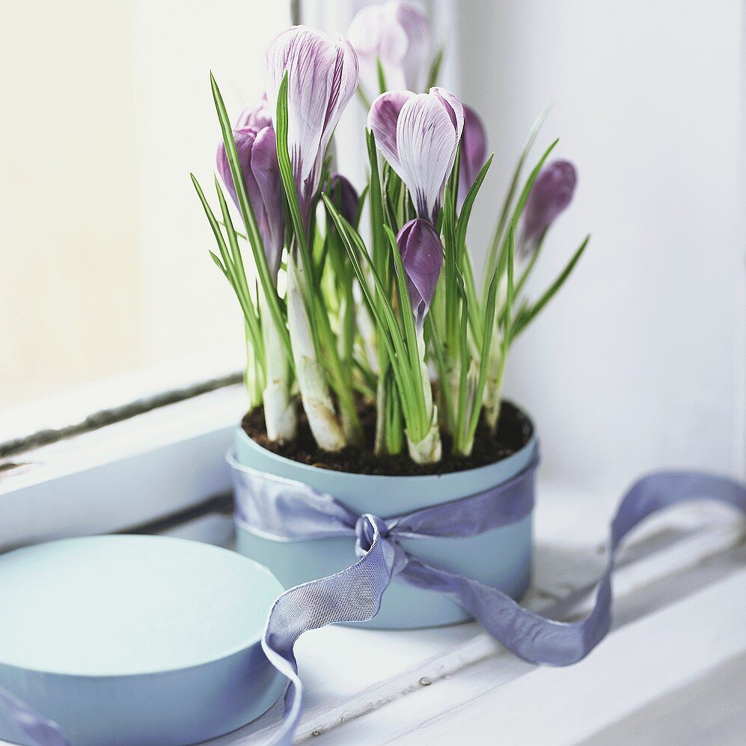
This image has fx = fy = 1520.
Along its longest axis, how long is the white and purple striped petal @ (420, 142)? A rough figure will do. About 5 centimetres.
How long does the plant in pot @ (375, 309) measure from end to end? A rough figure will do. About 25 centimetres.
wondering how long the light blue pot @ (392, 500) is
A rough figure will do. About 12 centimetres.
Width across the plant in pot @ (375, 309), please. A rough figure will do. About 13 centimetres.
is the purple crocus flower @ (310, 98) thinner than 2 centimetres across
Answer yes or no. No.
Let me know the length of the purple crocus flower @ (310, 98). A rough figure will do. About 7 centimetres.
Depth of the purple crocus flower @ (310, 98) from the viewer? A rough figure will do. About 57 centimetres.
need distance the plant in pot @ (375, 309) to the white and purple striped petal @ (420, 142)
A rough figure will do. About 8 centimetres.
